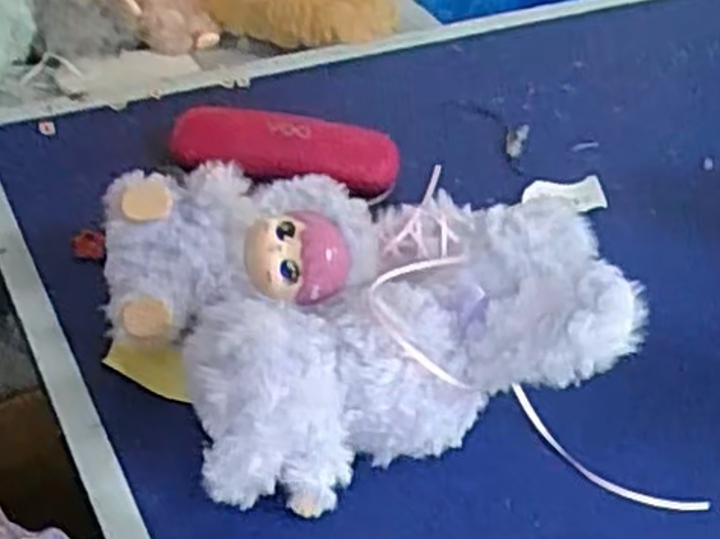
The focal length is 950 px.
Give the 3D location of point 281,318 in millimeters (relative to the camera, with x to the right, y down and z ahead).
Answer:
(-38, 24, 462)

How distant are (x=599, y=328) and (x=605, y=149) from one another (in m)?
0.316

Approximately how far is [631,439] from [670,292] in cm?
14.2

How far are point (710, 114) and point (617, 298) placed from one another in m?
0.416

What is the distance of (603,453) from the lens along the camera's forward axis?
51.0 cm

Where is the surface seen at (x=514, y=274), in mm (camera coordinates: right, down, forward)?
(78, 2, 482)

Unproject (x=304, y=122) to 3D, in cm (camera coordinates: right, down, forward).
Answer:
(-3.6, -9.6, 61.9)

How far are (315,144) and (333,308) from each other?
167 mm

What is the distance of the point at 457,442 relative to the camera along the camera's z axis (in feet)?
1.617

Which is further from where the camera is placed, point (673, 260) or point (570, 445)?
point (673, 260)

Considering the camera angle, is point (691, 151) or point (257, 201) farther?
point (691, 151)

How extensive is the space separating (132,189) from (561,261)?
22.4cm

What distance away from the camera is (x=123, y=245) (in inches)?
19.64

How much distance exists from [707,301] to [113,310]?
385mm

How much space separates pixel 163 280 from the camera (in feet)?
1.668

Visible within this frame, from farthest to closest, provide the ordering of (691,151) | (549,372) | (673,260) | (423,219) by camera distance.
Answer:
(691,151)
(673,260)
(423,219)
(549,372)

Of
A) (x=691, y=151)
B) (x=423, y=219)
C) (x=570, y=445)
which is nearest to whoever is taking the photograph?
(x=570, y=445)

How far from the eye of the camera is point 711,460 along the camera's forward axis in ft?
1.730

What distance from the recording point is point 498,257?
49.3 centimetres

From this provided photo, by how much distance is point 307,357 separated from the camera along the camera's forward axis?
45.3cm

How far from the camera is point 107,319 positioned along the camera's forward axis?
1.672 ft

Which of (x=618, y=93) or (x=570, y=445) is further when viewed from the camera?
(x=618, y=93)

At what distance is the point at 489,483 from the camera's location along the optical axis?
1.605 feet
